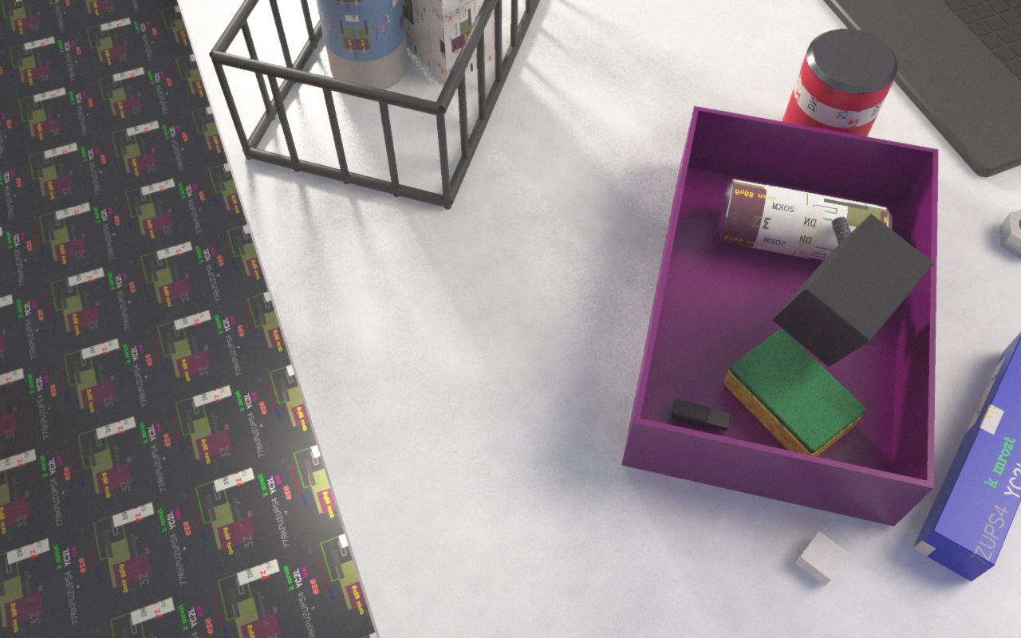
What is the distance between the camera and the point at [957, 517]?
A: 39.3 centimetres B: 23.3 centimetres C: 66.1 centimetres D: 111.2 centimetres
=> C
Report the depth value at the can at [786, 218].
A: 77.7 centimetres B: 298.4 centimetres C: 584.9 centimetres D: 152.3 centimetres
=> A
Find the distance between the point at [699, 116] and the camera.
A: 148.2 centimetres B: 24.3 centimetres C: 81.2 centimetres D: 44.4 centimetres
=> C
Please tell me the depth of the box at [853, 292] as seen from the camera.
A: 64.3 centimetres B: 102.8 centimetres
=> A
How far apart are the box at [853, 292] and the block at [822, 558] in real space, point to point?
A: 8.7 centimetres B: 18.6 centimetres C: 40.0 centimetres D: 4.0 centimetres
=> B
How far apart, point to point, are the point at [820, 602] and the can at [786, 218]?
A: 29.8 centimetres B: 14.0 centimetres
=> A
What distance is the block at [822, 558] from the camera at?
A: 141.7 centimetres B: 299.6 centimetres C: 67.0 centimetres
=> C
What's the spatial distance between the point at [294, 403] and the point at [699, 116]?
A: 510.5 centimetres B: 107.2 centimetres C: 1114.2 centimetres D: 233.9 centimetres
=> B
